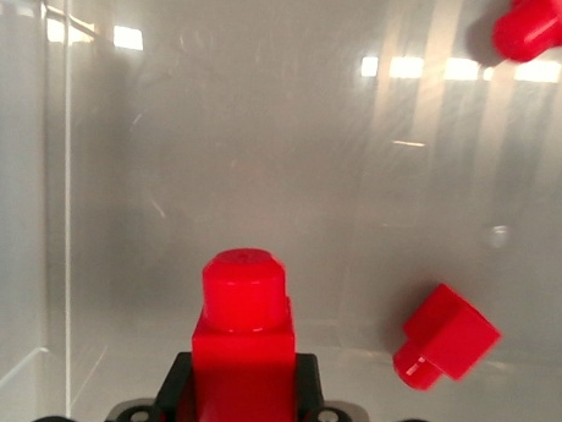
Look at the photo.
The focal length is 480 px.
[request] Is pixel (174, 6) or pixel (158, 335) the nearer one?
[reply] pixel (174, 6)
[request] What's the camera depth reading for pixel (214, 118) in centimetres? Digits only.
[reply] 26
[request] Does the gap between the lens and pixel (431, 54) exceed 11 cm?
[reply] yes
